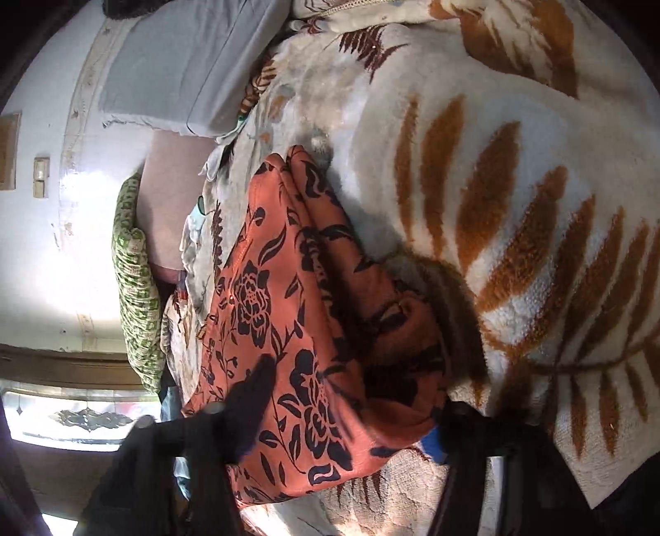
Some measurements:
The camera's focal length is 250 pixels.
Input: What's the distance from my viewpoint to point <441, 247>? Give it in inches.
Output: 3.0 in
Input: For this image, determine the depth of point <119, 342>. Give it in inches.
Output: 44.2 in
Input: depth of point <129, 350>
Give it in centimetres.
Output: 67.9 cm
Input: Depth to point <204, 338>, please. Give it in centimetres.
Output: 35.5 cm
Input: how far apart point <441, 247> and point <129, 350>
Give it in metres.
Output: 1.014 m
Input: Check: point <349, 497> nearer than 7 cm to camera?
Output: no
